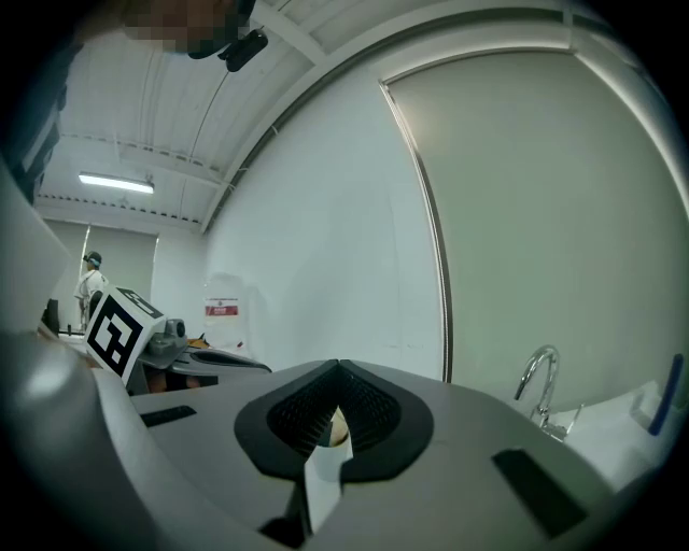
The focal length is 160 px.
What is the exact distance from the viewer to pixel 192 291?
286.0cm

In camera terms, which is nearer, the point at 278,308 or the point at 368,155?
the point at 368,155

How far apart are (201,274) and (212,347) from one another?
3.38 meters

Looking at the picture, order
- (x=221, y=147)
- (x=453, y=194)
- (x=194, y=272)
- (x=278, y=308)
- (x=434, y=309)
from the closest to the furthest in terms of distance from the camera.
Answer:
(x=434, y=309), (x=453, y=194), (x=278, y=308), (x=221, y=147), (x=194, y=272)

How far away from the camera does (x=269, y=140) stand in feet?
4.34

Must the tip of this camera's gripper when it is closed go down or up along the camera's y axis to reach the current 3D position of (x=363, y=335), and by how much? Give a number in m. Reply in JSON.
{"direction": "down", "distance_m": 0.124}

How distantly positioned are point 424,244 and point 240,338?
3.695 feet

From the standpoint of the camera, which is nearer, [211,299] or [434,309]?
[434,309]

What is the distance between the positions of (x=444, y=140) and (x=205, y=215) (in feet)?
14.03

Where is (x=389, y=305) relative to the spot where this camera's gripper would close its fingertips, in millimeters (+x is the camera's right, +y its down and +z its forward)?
(133, 25, 331)

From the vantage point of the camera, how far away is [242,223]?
4.443 feet

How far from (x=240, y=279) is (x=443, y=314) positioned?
1135 mm

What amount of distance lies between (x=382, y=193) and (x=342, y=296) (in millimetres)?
362

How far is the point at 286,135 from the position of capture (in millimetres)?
1060

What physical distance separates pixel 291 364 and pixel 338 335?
335 mm

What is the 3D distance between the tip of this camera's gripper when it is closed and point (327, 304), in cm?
47.5

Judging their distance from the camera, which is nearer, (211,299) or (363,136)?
(363,136)

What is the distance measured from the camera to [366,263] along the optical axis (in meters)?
0.50

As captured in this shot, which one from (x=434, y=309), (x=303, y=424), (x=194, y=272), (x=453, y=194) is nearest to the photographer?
(x=303, y=424)

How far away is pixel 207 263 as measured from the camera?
2.76m

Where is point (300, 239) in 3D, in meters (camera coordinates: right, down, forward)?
(-0.194, -0.171, 0.723)

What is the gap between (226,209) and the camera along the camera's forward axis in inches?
81.06

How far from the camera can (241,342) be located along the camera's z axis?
3.025 feet

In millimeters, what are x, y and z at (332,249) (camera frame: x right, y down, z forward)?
(-42, -102, 593)

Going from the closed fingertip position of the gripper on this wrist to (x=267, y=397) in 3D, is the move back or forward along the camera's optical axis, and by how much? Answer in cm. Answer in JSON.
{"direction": "back", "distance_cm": 4.8}

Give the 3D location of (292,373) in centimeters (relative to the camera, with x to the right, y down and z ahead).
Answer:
(-3.0, 5.8, 8.6)

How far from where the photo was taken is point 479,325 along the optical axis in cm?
39.2
